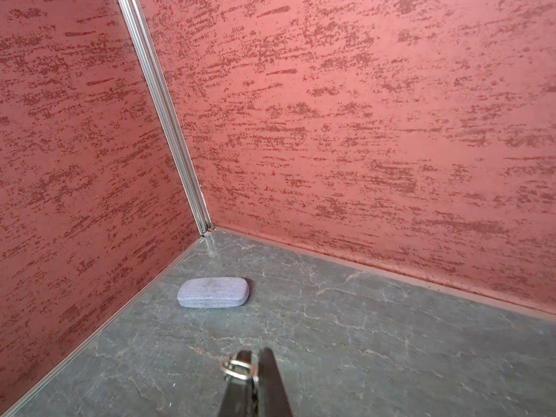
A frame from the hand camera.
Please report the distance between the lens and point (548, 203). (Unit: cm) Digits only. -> 41.1
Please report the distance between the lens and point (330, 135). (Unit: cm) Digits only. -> 51.3
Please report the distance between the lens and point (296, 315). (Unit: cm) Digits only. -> 52.8
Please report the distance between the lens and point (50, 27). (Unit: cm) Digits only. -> 47.4
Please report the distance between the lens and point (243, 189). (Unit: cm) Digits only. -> 71.0
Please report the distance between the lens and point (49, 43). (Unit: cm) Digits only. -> 47.7
